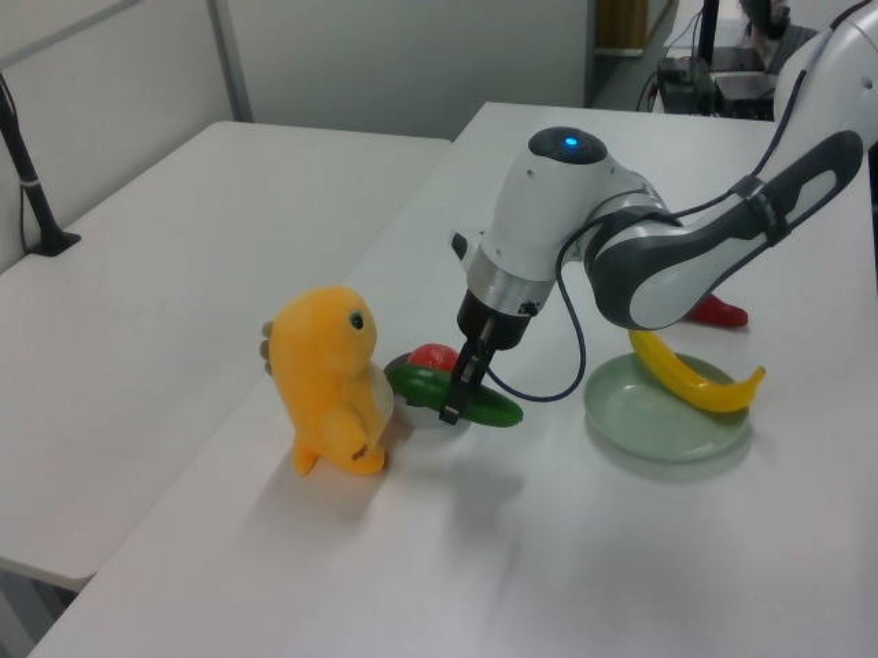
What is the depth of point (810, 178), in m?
0.71
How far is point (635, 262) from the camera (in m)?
0.73
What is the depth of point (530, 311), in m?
0.83
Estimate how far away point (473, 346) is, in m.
0.88
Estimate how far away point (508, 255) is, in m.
0.80
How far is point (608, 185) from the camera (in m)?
0.78
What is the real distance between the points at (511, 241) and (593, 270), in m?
0.08
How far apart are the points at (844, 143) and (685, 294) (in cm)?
18.1
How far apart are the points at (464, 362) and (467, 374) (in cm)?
1.7
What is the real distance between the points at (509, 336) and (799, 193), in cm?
30.6
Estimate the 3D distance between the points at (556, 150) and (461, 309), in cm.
21.1
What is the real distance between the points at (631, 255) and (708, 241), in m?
0.07
